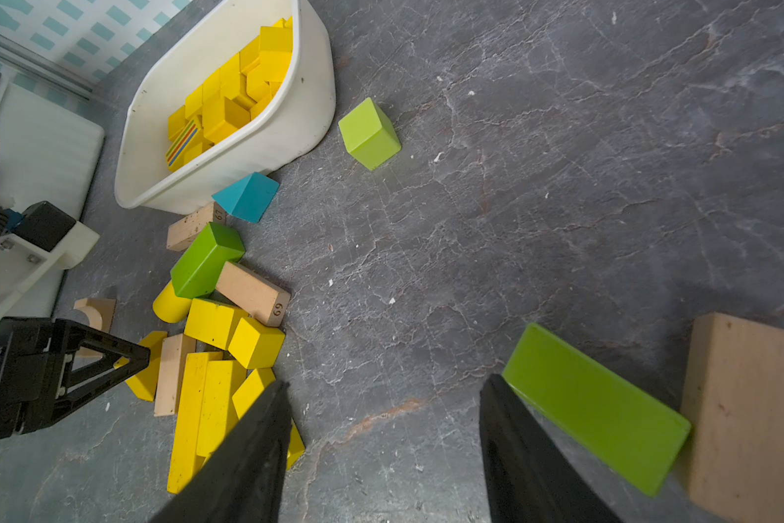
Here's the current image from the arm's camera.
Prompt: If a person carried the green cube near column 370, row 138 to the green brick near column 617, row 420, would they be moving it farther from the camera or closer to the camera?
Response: Closer.

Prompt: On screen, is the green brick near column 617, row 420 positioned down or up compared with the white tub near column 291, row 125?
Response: Down.

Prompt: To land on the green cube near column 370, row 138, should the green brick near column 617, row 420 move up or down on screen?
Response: Up.

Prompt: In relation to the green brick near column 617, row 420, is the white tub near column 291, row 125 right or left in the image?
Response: Left.

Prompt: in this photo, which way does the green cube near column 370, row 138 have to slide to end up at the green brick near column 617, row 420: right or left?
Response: Right.

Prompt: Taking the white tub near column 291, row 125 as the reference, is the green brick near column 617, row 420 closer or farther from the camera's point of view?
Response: Closer.

